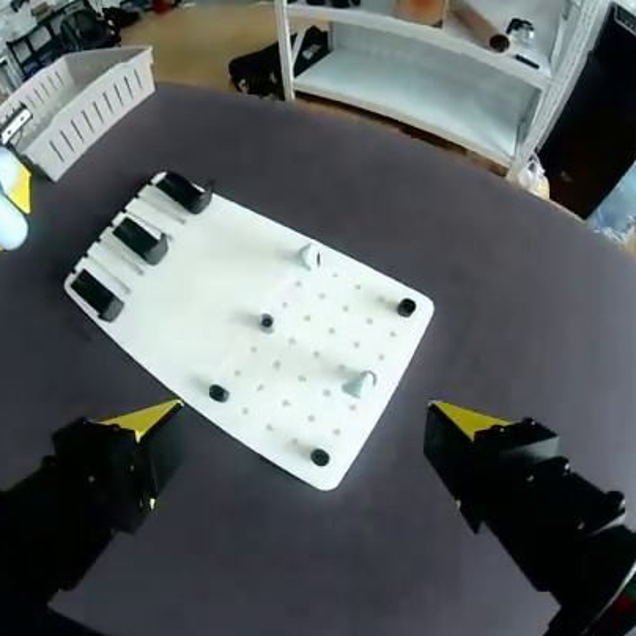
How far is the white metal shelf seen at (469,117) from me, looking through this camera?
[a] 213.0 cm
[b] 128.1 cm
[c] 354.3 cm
b
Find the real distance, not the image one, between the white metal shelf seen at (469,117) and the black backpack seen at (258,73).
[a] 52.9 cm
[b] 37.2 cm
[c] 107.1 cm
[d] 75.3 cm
c
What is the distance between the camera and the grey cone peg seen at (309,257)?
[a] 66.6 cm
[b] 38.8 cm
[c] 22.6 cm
c
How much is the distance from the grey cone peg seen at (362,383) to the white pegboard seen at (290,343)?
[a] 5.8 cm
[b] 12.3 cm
a
